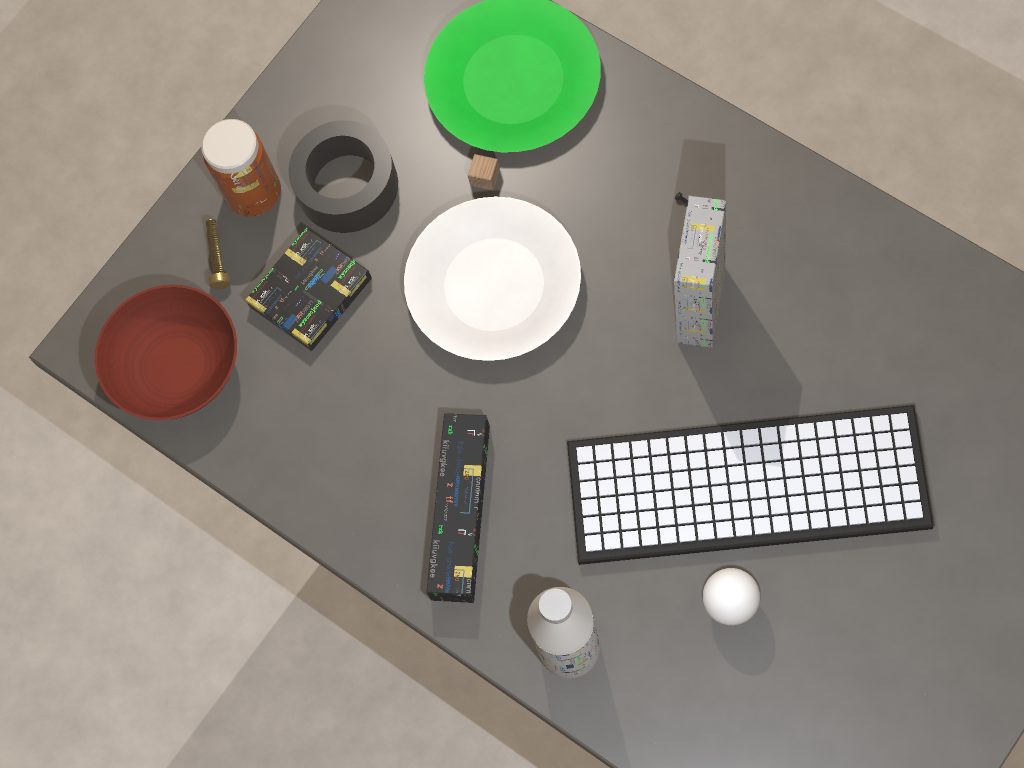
The bottle at x=564, y=632 closer than the point at x=26, y=525? Reply YES or NO. YES
How far does the bottle at x=564, y=632 sit from the plate at x=492, y=278? [m] around 0.46 metres
How far does the camera sit from the point at x=438, y=511? [m] around 1.97 metres
Please compute the straight-line distance between the cube at x=483, y=172 and the point at x=575, y=9. [m] around 1.13 metres
Camera-to-plate at x=492, y=278 range? [m] around 2.09 metres
Straight-line distance, the point at x=446, y=232 to the keyboard at x=748, y=485? [m] around 0.43 metres
What is the Euclidean distance between the point at x=438, y=511 and the point at x=707, y=242? [m] around 0.38 metres
how far the point at x=986, y=500 from the point at x=962, y=228
[m] around 1.09 metres
